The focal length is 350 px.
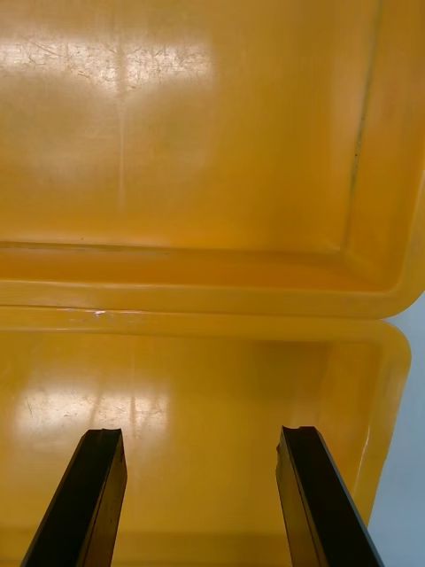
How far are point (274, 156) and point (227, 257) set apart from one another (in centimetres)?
7.2

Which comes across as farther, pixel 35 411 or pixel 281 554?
pixel 281 554

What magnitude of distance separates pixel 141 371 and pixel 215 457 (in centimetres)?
10.1

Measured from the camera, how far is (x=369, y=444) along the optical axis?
0.210m

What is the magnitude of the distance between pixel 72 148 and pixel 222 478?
28.6 centimetres

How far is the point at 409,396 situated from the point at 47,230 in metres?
0.300

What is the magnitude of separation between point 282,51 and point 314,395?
0.242 meters

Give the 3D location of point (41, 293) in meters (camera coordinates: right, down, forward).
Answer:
(-0.085, 0.010, 0.181)

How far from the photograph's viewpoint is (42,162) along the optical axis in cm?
22.3

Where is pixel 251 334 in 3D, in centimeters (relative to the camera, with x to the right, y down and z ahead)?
(2.6, 3.2, 18.7)

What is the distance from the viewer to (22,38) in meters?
0.203

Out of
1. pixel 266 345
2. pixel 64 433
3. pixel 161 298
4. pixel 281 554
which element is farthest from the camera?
pixel 281 554

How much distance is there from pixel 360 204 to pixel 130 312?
0.158 meters

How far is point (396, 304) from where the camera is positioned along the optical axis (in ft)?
0.600

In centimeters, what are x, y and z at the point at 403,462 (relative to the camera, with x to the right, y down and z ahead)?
(17.0, 15.9, 29.3)

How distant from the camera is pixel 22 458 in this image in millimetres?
290

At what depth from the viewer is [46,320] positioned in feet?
0.607

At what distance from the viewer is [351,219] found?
231mm

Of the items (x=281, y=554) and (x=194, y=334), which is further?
(x=281, y=554)

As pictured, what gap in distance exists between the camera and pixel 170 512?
0.308 meters

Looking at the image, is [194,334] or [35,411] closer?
[194,334]

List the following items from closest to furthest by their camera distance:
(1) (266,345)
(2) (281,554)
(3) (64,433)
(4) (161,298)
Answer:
(4) (161,298)
(1) (266,345)
(3) (64,433)
(2) (281,554)

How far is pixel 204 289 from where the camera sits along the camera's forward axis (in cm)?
18.0
